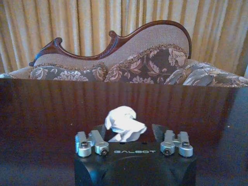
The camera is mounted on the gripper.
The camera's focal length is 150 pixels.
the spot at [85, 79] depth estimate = 54.3 in
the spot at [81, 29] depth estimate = 77.6 in
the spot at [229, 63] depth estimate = 82.4 in
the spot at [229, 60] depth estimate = 81.7 in
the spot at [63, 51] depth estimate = 62.0 in
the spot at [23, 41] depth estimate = 80.6 in
